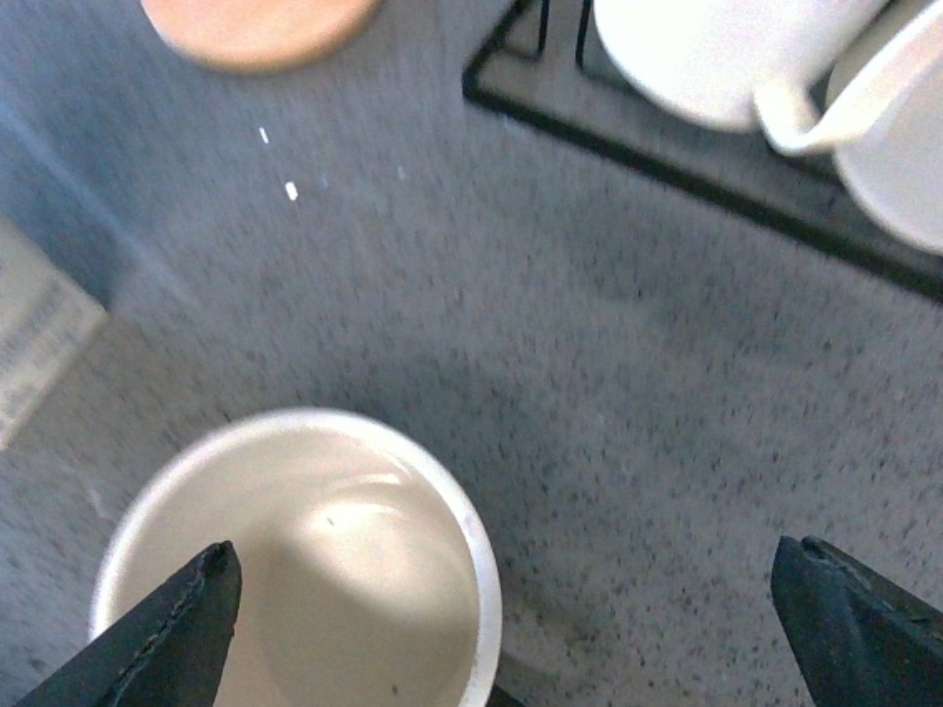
**For alignment with the cup at (x=358, y=689), how much vertical motion in the tool frame does the gripper need (mm)? Return JSON. Positive means up.**
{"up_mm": -126}

**Could you tell me how far to the left or right the cup at (x=358, y=689) is from the fingers (mm)? Return JSON. Positive means right.**
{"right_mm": -33}

**if the hand moves 50 mm straight ahead, does it still fall short of the cup at (x=358, y=689)
Return JSON.**
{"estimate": true}

